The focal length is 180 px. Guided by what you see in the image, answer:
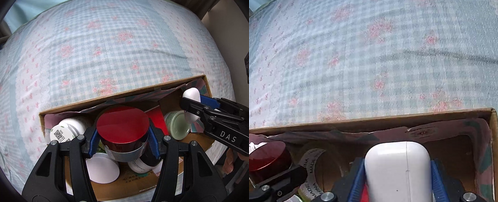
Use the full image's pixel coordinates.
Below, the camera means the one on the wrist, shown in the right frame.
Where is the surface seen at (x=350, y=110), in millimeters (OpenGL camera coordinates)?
(-35, -14, -262)

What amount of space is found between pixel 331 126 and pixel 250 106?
1.228ft

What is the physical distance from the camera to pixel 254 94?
1.290ft

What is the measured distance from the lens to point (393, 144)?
0.362ft

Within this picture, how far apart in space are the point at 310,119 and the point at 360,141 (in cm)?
13.4

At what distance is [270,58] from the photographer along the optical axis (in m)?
0.403

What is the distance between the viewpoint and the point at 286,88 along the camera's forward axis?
0.334 meters

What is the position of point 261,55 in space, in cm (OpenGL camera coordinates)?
(-33.3, 14.0, -43.4)

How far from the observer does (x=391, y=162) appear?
0.337 feet

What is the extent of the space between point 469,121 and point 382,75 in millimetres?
154

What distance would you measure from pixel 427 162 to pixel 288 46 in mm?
400

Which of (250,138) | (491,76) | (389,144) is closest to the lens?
(389,144)

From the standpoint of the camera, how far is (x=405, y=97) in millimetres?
234

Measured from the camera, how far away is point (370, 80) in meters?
0.261

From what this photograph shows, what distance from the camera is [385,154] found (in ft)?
0.347

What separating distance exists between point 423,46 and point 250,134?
28.4 cm

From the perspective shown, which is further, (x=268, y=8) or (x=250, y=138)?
(x=268, y=8)

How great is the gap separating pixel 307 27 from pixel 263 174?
13.59 inches

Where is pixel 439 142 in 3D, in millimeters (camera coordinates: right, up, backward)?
(77, -48, -196)

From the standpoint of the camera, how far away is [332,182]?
238mm

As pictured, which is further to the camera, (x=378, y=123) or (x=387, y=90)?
(x=387, y=90)

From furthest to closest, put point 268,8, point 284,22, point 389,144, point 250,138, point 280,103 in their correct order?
point 268,8 > point 284,22 > point 280,103 > point 250,138 > point 389,144

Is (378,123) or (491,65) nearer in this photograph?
(378,123)
